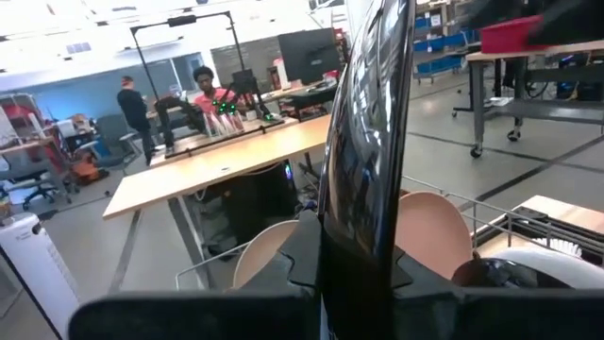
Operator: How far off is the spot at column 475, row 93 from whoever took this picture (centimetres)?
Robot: 285.0 centimetres from the camera.
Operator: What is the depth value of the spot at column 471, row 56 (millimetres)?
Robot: 2649 millimetres.
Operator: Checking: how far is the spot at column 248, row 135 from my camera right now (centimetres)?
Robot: It's roughly 249.5 centimetres from the lens.
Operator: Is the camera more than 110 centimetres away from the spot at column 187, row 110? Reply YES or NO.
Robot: YES
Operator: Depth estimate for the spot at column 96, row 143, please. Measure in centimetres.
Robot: About 448.3 centimetres.
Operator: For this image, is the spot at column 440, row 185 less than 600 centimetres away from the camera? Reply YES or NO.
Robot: YES
